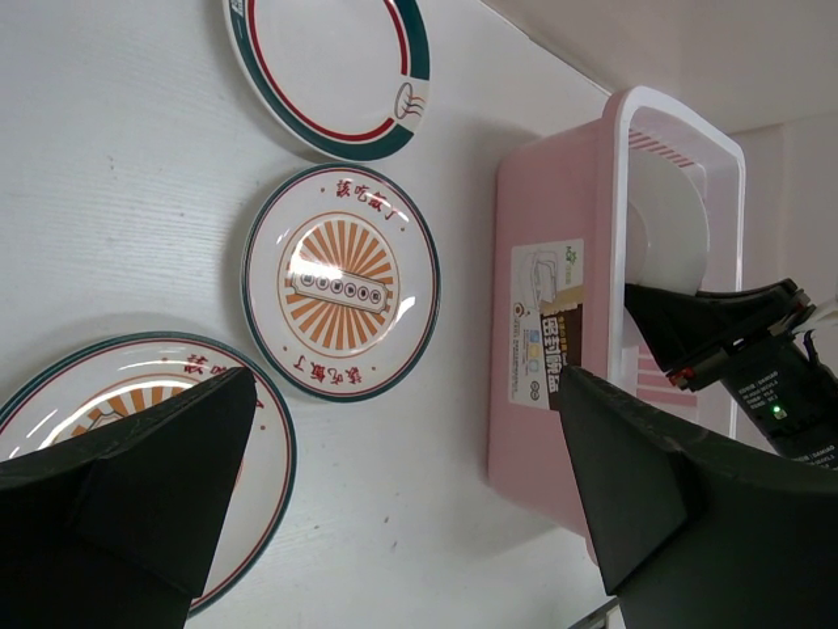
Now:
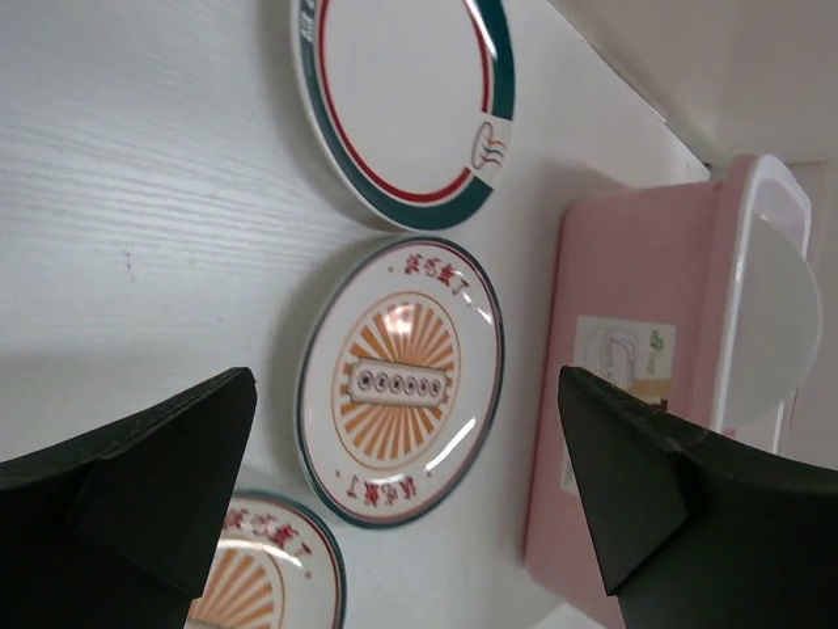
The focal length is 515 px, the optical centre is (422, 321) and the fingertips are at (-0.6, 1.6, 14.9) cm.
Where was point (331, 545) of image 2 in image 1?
[281, 404]
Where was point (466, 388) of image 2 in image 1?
[406, 300]
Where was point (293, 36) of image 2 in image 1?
[225, 9]
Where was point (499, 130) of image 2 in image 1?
[418, 88]
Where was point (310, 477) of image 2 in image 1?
[259, 345]
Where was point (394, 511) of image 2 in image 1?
[340, 390]
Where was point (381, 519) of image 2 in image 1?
[327, 392]
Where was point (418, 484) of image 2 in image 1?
[363, 374]
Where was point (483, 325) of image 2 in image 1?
[417, 247]
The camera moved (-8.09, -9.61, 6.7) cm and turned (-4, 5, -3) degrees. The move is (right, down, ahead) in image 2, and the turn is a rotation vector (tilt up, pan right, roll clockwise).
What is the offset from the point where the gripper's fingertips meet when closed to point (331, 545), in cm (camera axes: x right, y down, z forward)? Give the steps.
Match in image 1: (281, 404)
Lens distortion: small
With the camera's turn undone = (281, 404) rotated by (4, -5, 3) degrees = (229, 360)
Parallax in y = 360 - 545 = -185 px
Pixels from centre = 360 - 321 = 39 px
Depth = (focal length × move down - pixels from centre × move ahead) / parallax = (515 × (-9.61) - 39 × 6.7) / (-185) = (-4949.15 - 261.3) / (-185) = -5210.45 / (-185) = 28.2 cm
Right of the camera = (x - centre x) × depth / focal length = (331 - 422) × 28.2 / 515 = -5.0 cm
Down from the camera = (y - centre y) × depth / focal length = (545 - 321) × 28.2 / 515 = 12.3 cm
Offset = (right, down, depth) - fingertips = (-5.0, 12.3, 28.2) - (-0.6, 1.6, 14.9) = (-4.4, 10.7, 13.3) cm
Would closing now pinch that exact spot? no
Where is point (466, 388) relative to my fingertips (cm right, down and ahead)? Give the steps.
Match in image 1: (406, 300)
Lens distortion: small
With the camera's turn undone = (406, 300) rotated by (4, -5, 3) degrees = (363, 262)
Parallax in y = 262 - 388 = -126 px
Pixels from centre = 262 - 321 = -59 px
Depth = (focal length × move down - pixels from centre × move ahead) / parallax = (515 × (-9.61) - (-59) × 6.7) / (-126) = (-4949.15 - (-395.3)) / (-126) = -4553.85 / (-126) = 36.1 cm
Right of the camera = (x - centre x) × depth / focal length = (466 - 422) × 36.1 / 515 = 3.1 cm
Down from the camera = (y - centre y) × depth / focal length = (388 - 321) × 36.1 / 515 = 4.7 cm
Offset = (right, down, depth) - fingertips = (3.1, 4.7, 36.1) - (-0.6, 1.6, 14.9) = (3.7, 3.1, 21.2) cm
Would closing now pinch that exact spot? no
